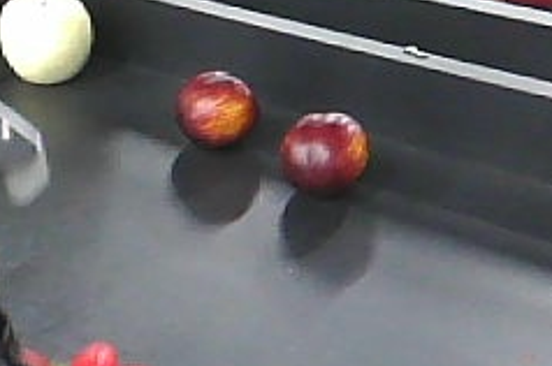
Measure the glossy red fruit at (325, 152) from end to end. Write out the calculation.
Physical span: about 6.0 cm
Endpoints: (281, 152), (367, 152)
Apparent span = 367 - 281 = 86 px
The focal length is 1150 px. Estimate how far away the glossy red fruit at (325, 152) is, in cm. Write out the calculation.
Distance = focal length * physical span / apparent span = 1150 * 6.0 / 86 = 80.2 cm
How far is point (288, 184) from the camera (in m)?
0.85
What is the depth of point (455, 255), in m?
0.77
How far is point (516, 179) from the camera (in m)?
0.85
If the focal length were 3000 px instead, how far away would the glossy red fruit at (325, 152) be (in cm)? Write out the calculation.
Distance = focal length * physical span / apparent span = 3000 * 6.0 / 86 = 209.3 cm
